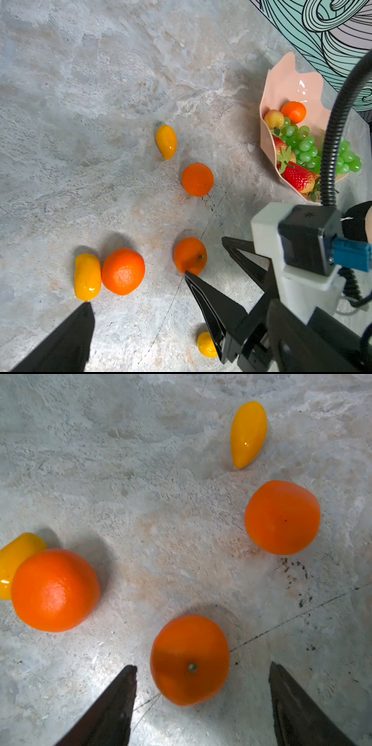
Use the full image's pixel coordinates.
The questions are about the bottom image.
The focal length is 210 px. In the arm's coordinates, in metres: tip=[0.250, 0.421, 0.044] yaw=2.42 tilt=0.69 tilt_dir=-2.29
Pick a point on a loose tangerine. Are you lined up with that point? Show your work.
Loose tangerine: at (190, 661)
Where the gripper would land if lowered straight down: (199, 671)
Error right in the image ≈ -0.005 m
Error up in the image ≈ 0.004 m
Image right, in the arm's axes = (cos(yaw), sin(yaw)) = (cos(2.42), sin(2.42)) = (-0.751, 0.661)
Image up, in the arm's axes = (-sin(yaw), cos(yaw)) = (-0.661, -0.751)
Move = error right * image right + error up * image up = -0.005 * (-0.751, 0.661) + 0.004 * (-0.661, -0.751) = (0.001, -0.006) m
Target = tip + move = (0.250, 0.421) + (0.001, -0.006) = (0.251, 0.415) m
Distance to move = sqrt(0.001^2 + (-0.006)^2) = 0.006 m
Lined up (within 0.02 m)? 0.006 < 0.02, so yes
